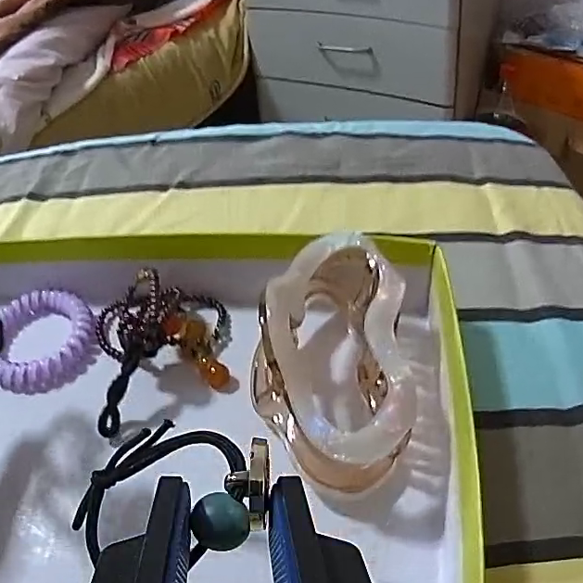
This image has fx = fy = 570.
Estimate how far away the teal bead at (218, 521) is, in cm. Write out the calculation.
True size ≈ 1.3 cm
Edge pixels: (193, 505), (246, 540)
Apparent size = √((246 - 193)² + (540 - 505)²) = 64 px
Depth = focal length × true size / apparent size = 570 × 1.3 / 64 = 11.6 cm
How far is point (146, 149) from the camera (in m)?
0.34
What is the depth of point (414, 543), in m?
0.15
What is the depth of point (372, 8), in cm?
76.9
